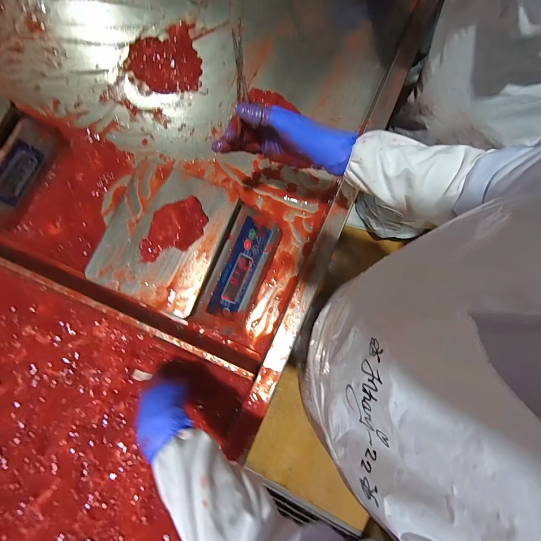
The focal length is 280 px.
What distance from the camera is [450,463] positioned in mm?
122

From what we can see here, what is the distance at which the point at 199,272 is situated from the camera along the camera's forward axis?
455 mm

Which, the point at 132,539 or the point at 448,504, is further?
the point at 132,539

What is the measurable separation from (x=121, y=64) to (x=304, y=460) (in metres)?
1.450

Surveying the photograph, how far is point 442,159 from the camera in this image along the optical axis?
0.343 m

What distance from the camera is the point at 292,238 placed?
22.92 inches

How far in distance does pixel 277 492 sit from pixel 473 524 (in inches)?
53.60

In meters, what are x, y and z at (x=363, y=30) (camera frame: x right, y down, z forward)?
(0.206, -0.532, 0.631)

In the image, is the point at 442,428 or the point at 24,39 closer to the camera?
the point at 442,428

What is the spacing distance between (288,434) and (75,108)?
4.288 feet

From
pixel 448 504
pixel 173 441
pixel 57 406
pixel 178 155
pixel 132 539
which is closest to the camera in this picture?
pixel 448 504

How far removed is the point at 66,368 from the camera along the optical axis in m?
0.538

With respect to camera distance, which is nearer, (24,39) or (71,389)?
(71,389)

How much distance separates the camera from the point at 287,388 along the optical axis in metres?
1.258

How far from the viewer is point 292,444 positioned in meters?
1.194

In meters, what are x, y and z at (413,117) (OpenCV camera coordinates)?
(0.331, -0.354, 0.659)

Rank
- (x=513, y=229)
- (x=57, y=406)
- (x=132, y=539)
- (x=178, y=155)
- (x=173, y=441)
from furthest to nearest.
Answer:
1. (x=178, y=155)
2. (x=57, y=406)
3. (x=132, y=539)
4. (x=173, y=441)
5. (x=513, y=229)

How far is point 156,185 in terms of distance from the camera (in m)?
0.476

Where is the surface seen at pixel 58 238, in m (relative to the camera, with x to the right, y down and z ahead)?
(-0.433, -0.066, 0.581)

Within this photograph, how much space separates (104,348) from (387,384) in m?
0.536

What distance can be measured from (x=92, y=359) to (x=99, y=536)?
28.6 cm

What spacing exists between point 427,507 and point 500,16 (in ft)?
2.056

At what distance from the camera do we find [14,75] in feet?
2.155
